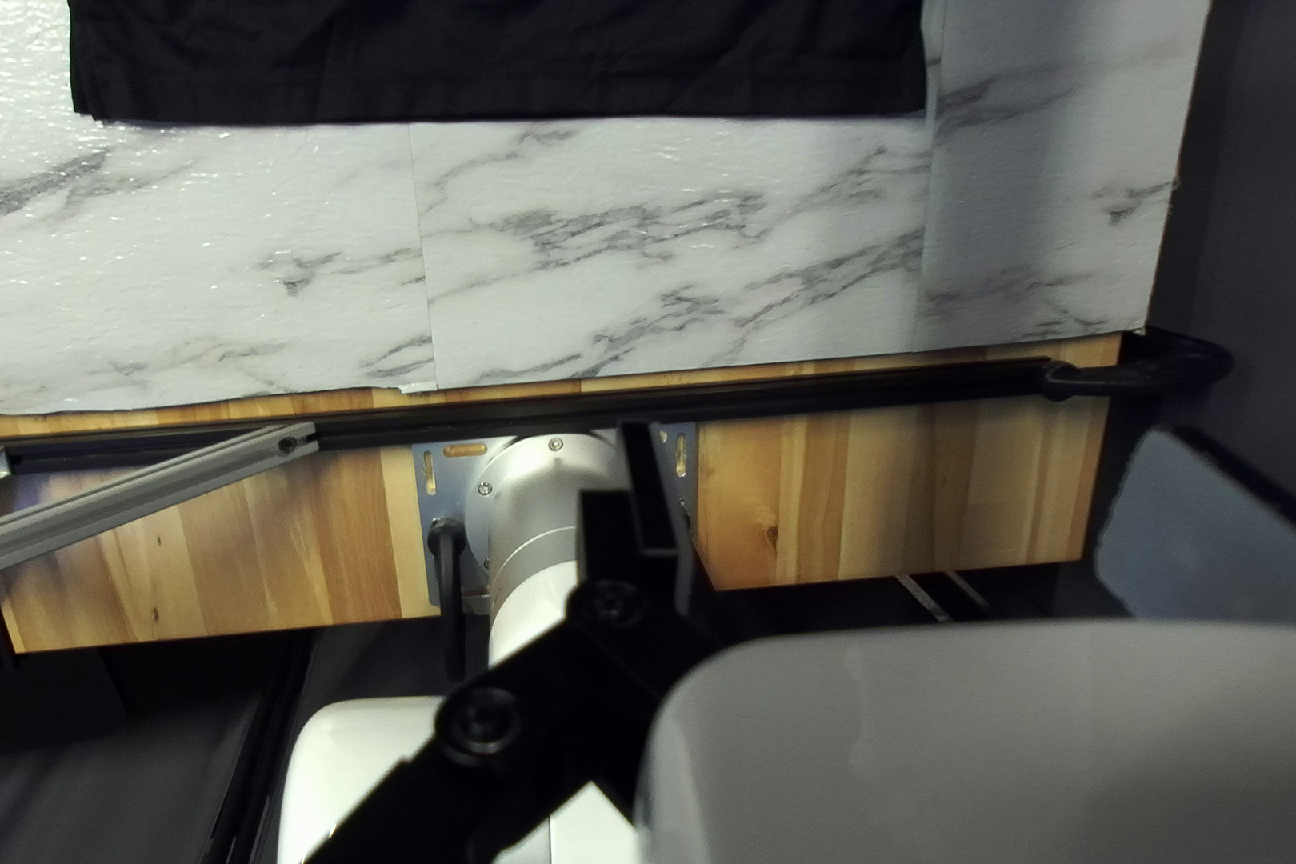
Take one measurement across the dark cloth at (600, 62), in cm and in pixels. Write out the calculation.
True span: about 47.1 cm
Endpoints: (71, 62), (923, 62)
Apparent span = 923 - 71 = 852 px
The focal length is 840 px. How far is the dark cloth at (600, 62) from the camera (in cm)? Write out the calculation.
Distance from the camera = focal length * true span / apparent span = 840 * 47.1 / 852 = 46.4 cm
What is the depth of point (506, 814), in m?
0.094
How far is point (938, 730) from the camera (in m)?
0.070
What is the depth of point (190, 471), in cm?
47.1
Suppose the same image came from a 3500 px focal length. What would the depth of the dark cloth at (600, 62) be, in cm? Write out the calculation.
Distance from the camera = focal length * true span / apparent span = 3500 * 47.1 / 852 = 193.5 cm
